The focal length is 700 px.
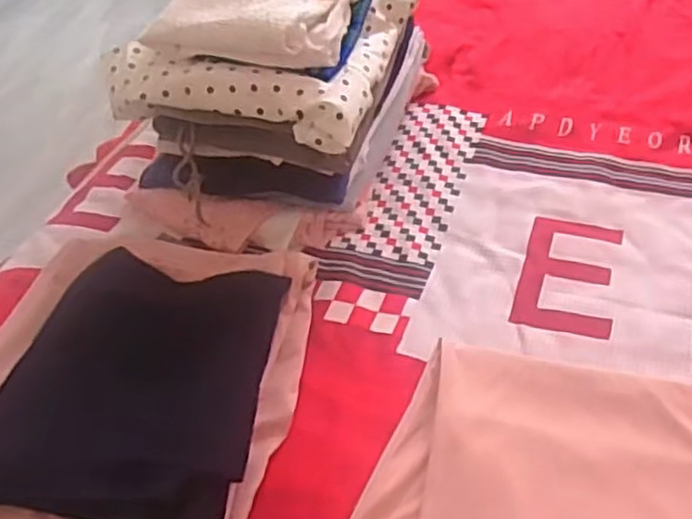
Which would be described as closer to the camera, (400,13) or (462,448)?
(462,448)

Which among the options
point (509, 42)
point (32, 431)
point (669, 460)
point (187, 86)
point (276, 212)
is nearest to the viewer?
point (669, 460)

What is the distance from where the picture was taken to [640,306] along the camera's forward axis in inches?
28.61

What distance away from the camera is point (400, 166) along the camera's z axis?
923mm

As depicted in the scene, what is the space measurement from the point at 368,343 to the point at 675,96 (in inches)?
22.81

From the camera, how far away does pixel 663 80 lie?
3.139ft

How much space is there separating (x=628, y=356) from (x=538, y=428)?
0.127m

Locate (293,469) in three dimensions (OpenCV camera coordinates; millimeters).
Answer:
(-43, 189, 674)

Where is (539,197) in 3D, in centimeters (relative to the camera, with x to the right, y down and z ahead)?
(24.3, -7.7, 85.0)

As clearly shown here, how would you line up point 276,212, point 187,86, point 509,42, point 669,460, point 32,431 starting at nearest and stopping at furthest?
1. point 669,460
2. point 32,431
3. point 187,86
4. point 276,212
5. point 509,42

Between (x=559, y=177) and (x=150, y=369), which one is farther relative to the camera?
(x=559, y=177)

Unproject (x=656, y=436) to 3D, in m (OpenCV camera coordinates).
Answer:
(0.286, 0.164, 0.624)

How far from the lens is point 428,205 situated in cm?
86.8

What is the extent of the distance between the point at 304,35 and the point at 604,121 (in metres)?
0.447

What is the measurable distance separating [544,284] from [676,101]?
0.390 metres

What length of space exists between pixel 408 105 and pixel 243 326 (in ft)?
1.401

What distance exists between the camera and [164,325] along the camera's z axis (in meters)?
0.743

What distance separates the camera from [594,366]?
690 millimetres

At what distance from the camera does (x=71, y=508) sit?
66.6 centimetres

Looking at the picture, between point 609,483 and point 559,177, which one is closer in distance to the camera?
point 609,483

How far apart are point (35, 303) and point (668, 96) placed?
0.829m

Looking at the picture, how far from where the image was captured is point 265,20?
2.339 ft

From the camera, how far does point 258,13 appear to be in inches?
28.89
